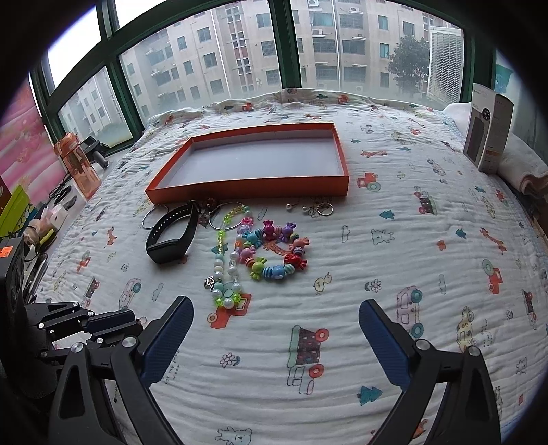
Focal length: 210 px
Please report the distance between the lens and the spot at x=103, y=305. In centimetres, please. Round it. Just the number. 19
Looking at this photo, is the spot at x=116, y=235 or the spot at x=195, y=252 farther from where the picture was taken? spot at x=116, y=235
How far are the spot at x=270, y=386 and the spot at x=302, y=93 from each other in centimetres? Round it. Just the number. 63
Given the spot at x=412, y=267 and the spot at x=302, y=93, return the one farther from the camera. spot at x=302, y=93
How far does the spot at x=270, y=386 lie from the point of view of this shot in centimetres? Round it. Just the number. 13
